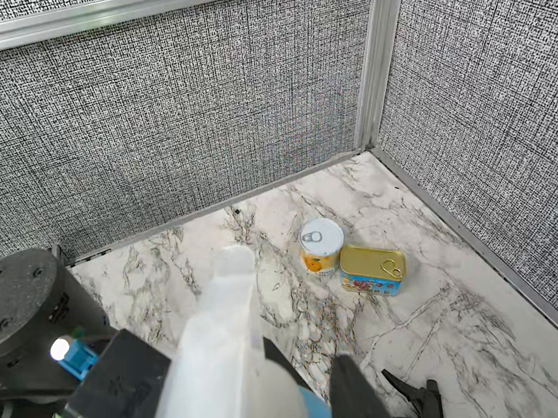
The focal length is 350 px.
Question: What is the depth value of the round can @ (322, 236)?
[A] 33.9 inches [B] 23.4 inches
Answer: B

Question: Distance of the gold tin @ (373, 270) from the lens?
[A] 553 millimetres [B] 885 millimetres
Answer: A

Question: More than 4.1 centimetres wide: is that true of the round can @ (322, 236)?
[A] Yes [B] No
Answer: A

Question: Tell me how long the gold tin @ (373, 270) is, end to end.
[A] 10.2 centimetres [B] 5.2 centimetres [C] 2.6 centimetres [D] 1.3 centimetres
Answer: A

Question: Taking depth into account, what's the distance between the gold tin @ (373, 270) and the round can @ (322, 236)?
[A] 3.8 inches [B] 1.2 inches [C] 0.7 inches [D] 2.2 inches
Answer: A

